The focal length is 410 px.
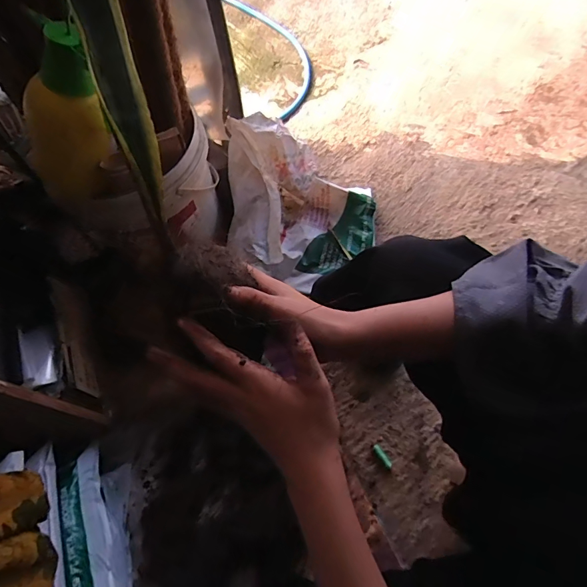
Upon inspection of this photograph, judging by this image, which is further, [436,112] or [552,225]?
[436,112]

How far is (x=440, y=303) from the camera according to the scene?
0.383m

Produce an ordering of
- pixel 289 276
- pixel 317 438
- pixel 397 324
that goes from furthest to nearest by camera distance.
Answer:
pixel 289 276, pixel 397 324, pixel 317 438

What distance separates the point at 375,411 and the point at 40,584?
1.968 ft

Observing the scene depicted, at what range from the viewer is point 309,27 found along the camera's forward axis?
1.394 meters

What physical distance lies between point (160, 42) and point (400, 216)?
0.707 m

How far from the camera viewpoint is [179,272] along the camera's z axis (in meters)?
0.323

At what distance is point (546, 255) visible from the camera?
16.40 inches

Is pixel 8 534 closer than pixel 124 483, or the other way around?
pixel 8 534

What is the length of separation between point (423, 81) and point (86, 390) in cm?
130.0

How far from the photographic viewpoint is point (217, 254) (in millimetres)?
341

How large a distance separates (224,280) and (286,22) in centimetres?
139.9

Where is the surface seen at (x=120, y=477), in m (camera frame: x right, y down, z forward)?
(-0.334, 0.352, 0.814)

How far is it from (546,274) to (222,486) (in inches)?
27.88

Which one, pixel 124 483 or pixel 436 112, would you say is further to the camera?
pixel 436 112

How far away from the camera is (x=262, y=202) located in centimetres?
89.9

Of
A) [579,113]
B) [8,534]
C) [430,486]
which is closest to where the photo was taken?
[8,534]

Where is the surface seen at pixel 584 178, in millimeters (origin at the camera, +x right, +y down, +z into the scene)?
(800, -318, 1107)

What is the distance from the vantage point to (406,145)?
3.883ft

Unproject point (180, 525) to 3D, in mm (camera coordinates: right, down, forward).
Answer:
(-207, 423, 780)

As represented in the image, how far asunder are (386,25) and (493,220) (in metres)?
0.837

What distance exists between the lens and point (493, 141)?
1169 millimetres

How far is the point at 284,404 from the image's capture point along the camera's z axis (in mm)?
309
